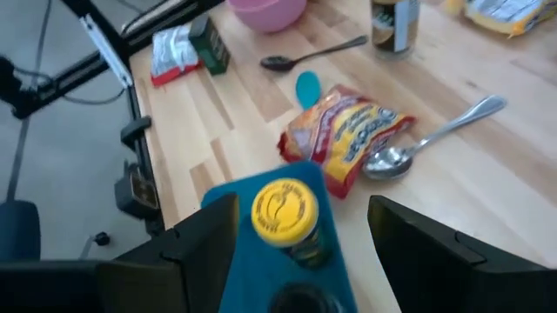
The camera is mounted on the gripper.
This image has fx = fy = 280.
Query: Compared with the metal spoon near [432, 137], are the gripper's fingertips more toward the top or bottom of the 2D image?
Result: Bottom.
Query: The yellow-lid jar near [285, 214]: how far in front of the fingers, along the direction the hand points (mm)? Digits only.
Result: 79
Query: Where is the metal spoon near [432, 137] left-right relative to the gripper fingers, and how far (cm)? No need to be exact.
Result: 16 right
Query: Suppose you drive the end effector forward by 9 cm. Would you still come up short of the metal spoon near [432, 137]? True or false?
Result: True.
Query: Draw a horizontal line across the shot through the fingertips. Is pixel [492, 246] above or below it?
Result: Below.
